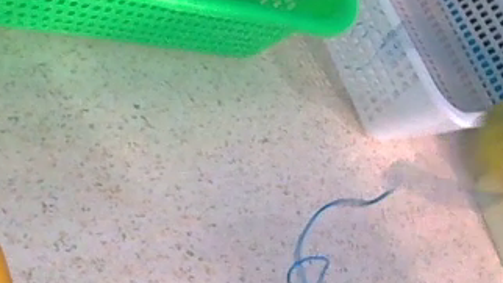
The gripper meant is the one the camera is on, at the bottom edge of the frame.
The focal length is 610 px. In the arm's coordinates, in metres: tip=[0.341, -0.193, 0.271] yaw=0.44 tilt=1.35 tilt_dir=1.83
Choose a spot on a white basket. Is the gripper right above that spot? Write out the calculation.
White basket: pixel (427, 74)
Going straight down, the gripper lands: below the image
Error right in the image ≈ 0.229 m
Error up in the image ≈ 0.292 m
Image right, in the arm's axes = (cos(yaw), sin(yaw)) = (cos(0.44), sin(0.44)) = (0.905, 0.426)
Image up, in the arm's axes = (-sin(yaw), cos(yaw)) = (-0.426, 0.905)
Move = error right * image right + error up * image up = 0.229 * (0.905, 0.426) + 0.292 * (-0.426, 0.905) = (0.083, 0.362) m
Target = tip + move = (0.341, -0.193) + (0.083, 0.362) = (0.424, 0.169) m
Length of the move = sqrt(0.083^2 + 0.362^2) = 0.371 m
Lined up (within 0.02 m)? 0.371 >= 0.02, so no
